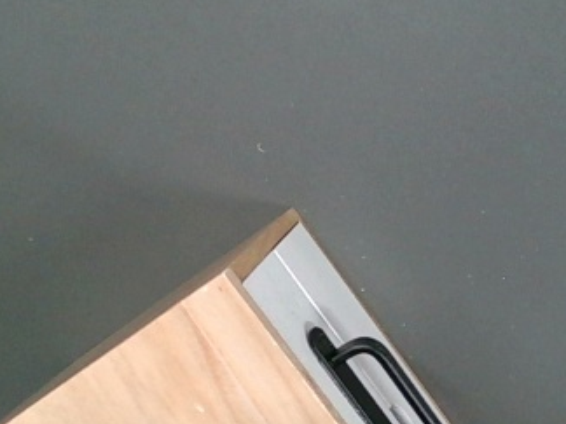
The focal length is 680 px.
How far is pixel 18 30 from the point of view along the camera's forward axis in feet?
1.951

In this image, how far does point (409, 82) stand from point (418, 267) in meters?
0.153

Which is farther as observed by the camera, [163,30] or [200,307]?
[163,30]

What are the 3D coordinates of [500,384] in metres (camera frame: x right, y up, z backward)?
(0.189, -0.150, -0.567)

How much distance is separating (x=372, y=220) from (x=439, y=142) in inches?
3.34

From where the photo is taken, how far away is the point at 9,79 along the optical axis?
1.981ft

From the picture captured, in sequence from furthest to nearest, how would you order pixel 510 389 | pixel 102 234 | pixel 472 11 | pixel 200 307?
pixel 102 234, pixel 510 389, pixel 472 11, pixel 200 307

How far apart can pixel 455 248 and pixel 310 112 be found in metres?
0.164

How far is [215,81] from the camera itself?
22.41 inches

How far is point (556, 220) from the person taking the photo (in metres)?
0.534

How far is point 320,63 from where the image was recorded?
0.549 m

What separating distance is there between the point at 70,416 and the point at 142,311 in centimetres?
21.6

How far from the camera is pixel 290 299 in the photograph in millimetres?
434

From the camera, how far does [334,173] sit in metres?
0.563

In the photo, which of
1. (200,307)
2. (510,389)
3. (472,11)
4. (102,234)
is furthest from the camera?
(102,234)

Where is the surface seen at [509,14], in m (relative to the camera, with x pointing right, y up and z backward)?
(0.175, 0.153, -0.514)

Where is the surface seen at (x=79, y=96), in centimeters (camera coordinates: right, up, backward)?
(-17.0, 9.6, -59.4)

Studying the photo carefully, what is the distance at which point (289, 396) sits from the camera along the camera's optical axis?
14.76 inches

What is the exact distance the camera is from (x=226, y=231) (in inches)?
23.25

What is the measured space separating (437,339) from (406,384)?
17.1 centimetres

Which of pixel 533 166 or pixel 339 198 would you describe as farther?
pixel 339 198

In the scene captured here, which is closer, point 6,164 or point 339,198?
point 339,198

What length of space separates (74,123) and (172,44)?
11.0cm
